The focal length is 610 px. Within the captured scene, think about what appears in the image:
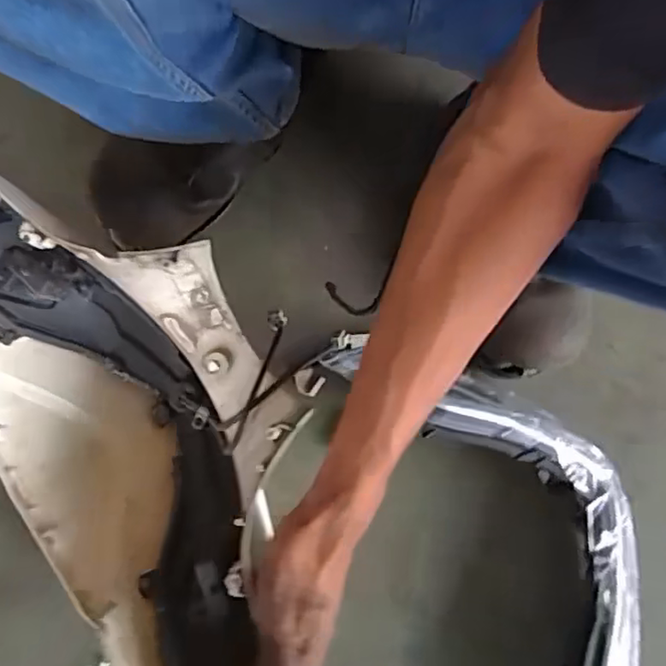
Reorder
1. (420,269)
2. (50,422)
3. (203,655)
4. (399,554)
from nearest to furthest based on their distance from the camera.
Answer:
(420,269), (203,655), (50,422), (399,554)

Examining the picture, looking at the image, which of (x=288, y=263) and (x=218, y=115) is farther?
(x=288, y=263)

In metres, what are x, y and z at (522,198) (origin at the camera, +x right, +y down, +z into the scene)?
(0.096, -0.070, 0.332)

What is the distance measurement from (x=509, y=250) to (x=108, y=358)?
0.333 meters

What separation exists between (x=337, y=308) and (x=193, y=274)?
191 mm

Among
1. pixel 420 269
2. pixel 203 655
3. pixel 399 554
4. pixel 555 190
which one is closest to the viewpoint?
pixel 555 190

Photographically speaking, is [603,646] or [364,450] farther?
[603,646]

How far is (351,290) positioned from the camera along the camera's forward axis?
59.3 cm

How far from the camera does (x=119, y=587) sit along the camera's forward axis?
0.445m

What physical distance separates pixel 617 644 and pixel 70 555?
1.373 ft

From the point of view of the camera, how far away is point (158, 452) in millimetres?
526

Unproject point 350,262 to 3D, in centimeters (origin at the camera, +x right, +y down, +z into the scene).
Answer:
(1.2, -6.9, 60.3)

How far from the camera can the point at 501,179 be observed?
0.333 metres

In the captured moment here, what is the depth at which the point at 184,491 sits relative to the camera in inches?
18.99

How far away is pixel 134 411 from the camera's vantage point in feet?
1.723

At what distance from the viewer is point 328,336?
22.72 inches

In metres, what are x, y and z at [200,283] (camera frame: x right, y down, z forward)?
(-0.099, -0.036, 0.436)

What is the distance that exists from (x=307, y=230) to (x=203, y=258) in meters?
0.206

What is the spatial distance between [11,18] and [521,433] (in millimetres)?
460

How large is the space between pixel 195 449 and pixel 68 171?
339 millimetres

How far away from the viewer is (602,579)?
505 mm

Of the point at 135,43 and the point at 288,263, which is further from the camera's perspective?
the point at 288,263

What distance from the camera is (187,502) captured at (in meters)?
0.478
